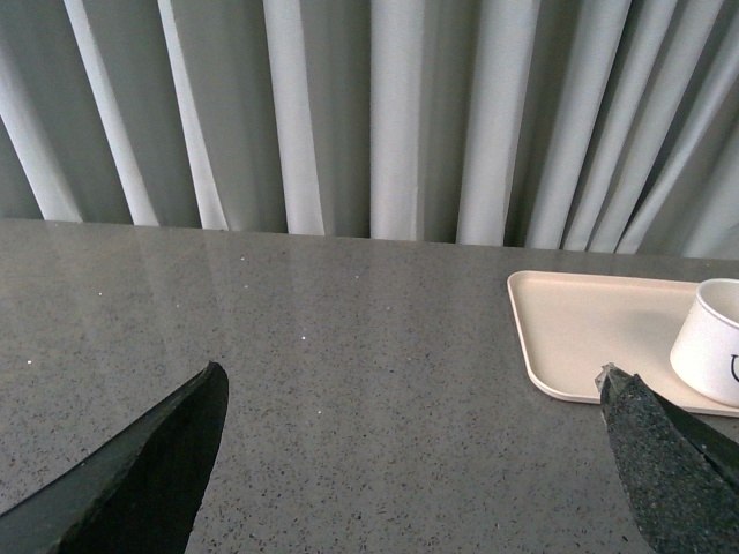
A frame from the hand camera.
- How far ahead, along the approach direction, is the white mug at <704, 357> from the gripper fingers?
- The white mug at <704, 357>: 23.4 centimeters.
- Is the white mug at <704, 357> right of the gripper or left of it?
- The answer is right.
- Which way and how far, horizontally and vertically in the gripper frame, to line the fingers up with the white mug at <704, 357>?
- Move the gripper 28.4 centimeters right and 18.4 centimeters down.
